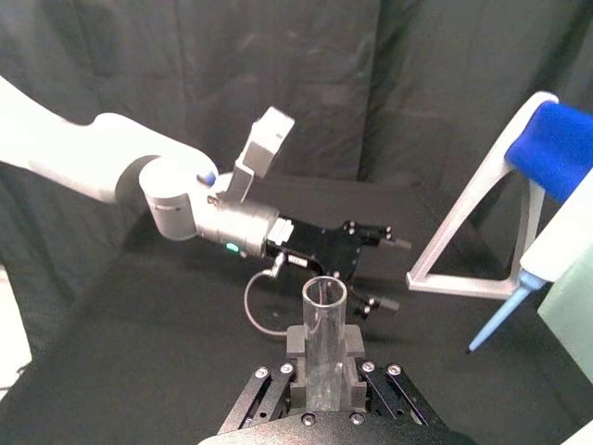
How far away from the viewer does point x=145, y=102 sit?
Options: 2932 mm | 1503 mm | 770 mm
770 mm
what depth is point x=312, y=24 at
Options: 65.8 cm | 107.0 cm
65.8 cm
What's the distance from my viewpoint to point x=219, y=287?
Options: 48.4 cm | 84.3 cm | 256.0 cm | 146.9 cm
48.4 cm
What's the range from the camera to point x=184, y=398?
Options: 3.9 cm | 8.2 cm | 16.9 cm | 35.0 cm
35.0 cm
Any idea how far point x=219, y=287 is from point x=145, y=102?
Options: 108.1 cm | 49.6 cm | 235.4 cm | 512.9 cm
49.6 cm
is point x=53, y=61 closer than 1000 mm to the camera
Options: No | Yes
Yes
